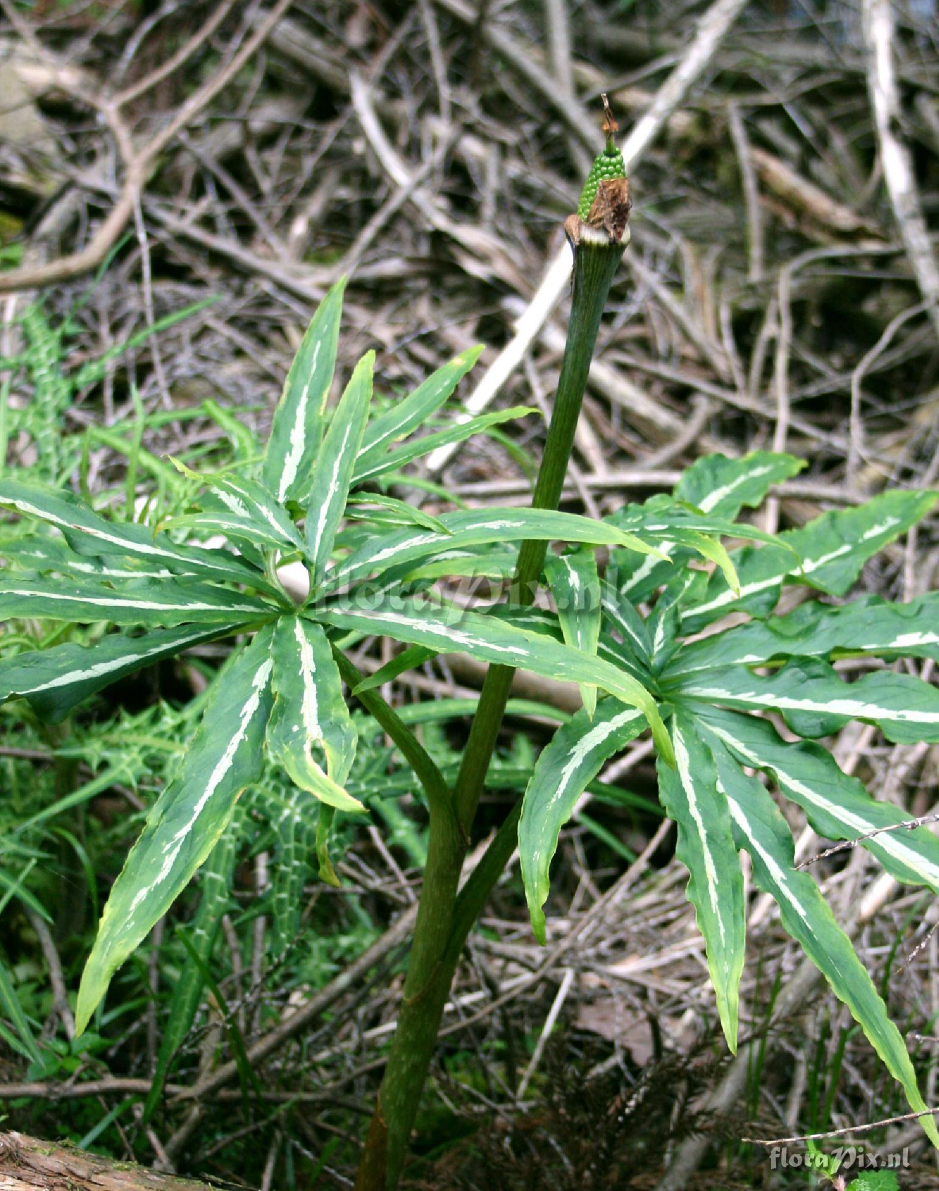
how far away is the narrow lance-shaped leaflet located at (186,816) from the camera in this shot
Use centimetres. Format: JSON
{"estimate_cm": 45.6}
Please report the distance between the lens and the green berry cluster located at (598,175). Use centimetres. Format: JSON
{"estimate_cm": 45.6}
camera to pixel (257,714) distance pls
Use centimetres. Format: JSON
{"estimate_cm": 47.8}
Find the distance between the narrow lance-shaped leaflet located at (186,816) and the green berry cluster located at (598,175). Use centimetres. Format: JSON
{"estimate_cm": 24.5}
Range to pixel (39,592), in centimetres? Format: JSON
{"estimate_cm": 49.4}
